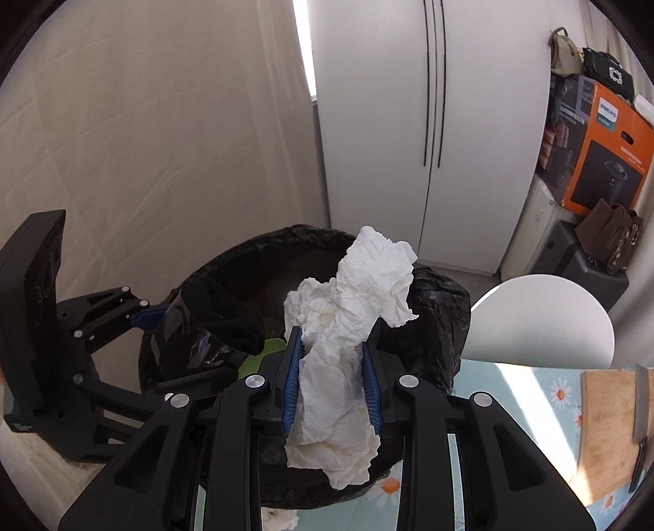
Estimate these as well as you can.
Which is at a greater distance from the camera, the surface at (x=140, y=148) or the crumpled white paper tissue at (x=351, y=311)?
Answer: The surface at (x=140, y=148) is the farther one.
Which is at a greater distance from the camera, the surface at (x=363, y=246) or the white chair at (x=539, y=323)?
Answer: The white chair at (x=539, y=323) is the farther one.
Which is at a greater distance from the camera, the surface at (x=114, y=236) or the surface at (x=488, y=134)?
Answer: The surface at (x=488, y=134) is the farther one.
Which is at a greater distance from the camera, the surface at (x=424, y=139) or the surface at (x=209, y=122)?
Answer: The surface at (x=424, y=139) is the farther one.
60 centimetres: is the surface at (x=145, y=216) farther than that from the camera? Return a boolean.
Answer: False
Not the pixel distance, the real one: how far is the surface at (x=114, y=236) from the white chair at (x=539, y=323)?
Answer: My estimate is 73.3 centimetres.
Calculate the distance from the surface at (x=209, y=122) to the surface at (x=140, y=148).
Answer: That's roughly 19.0 centimetres.
